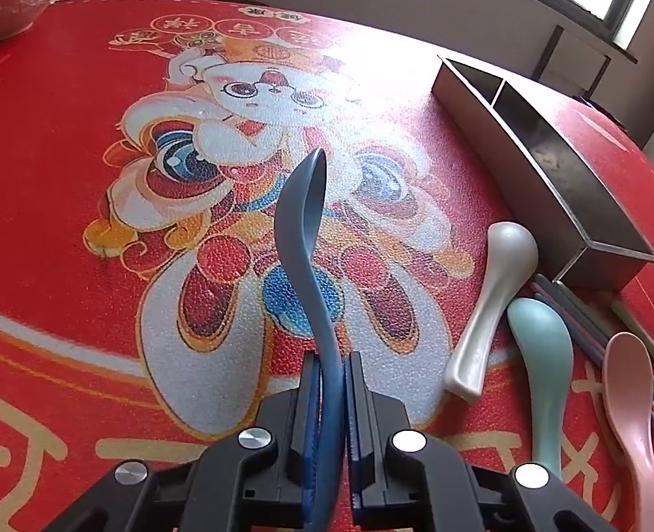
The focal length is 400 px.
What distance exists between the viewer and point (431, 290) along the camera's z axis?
0.191m

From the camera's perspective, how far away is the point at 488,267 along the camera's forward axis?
0.654ft

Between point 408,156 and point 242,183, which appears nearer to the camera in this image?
point 242,183

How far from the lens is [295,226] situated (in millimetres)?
130

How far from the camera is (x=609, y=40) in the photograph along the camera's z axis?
48.32 inches

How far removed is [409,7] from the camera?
112.0 centimetres

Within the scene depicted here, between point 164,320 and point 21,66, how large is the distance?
31.2 cm

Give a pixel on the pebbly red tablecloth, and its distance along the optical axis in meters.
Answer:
(7, 230), 0.147 meters

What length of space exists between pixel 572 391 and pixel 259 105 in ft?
0.888

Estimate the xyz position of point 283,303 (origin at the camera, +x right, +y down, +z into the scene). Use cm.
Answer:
(-1.8, 1.5, 16.5)

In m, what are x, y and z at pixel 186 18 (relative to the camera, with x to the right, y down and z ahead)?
(-0.167, -0.293, 0.392)

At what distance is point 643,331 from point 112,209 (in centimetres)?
32.7

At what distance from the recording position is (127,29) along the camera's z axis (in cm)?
33.9

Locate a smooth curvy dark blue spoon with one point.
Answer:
(307,242)

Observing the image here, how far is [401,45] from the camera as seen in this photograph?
50.7cm

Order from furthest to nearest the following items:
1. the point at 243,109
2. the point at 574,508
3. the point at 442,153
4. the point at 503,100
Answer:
the point at 503,100, the point at 442,153, the point at 243,109, the point at 574,508

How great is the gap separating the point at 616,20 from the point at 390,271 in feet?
6.706

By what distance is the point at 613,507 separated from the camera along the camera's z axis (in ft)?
0.414

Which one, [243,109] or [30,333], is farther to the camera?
[243,109]
